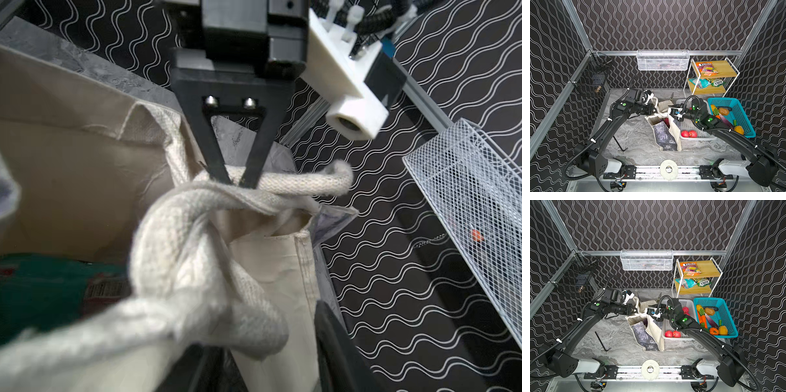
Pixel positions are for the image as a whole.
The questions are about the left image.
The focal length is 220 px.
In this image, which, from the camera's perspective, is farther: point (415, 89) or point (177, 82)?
point (415, 89)

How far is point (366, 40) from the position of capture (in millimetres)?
133

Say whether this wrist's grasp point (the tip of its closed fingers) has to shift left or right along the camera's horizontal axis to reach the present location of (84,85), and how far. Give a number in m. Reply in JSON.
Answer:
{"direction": "left", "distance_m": 0.113}

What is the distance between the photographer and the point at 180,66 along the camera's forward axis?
11.2 cm

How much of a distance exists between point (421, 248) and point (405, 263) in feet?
0.163

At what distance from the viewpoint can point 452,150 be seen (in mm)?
336

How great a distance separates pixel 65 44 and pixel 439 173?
2.396 ft

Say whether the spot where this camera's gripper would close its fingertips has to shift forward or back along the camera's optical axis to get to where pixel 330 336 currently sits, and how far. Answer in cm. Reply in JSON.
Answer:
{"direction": "back", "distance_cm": 1.9}

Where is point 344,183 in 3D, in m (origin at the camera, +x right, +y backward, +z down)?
(0.056, -0.144, -0.008)

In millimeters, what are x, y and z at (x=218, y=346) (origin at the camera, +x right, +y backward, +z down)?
(-15, -76, 48)

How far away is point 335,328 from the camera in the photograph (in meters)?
0.077

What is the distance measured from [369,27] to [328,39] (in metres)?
0.033

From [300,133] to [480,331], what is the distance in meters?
0.673

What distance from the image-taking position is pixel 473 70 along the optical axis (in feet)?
1.462

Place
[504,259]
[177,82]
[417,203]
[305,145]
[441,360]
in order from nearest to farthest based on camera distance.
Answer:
[177,82]
[504,259]
[441,360]
[417,203]
[305,145]

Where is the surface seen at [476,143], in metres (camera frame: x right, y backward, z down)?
(0.325, -0.312, -0.074)

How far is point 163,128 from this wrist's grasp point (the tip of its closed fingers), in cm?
14.0

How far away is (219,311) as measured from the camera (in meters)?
0.078

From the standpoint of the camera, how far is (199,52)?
112 mm

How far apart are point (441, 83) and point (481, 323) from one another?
474 mm

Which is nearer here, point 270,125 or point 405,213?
point 270,125

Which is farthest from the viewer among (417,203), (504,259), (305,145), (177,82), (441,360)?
(305,145)

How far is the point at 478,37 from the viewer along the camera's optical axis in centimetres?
44.6

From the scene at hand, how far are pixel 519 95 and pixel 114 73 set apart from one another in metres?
0.809

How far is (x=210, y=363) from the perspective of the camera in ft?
0.225

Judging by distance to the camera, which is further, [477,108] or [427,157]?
[477,108]

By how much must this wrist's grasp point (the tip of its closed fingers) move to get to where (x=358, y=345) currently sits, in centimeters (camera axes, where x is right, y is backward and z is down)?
(23.4, -43.0, 29.0)
